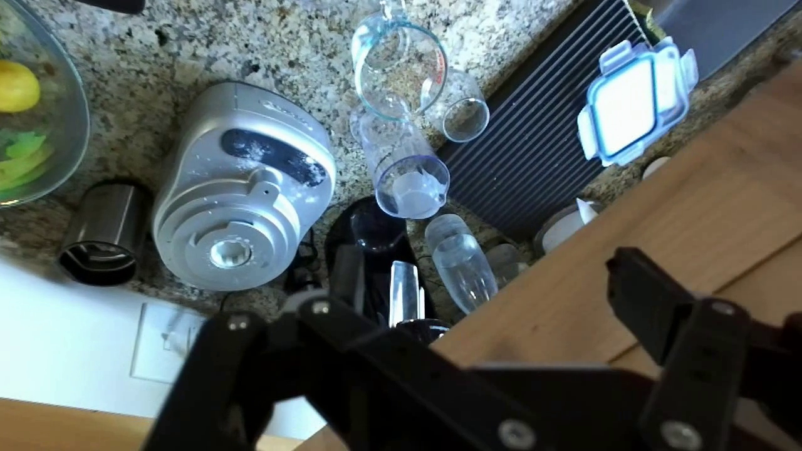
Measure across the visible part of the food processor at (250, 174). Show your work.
Actual size ≈ 27.9 cm
Edge pixels: (200, 289), (284, 98)
Size in the image = sqrt((284 - 200)^2 + (289 - 98)^2) = 209 px
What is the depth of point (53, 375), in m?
0.528
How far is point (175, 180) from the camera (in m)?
0.547
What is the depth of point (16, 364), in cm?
51.0
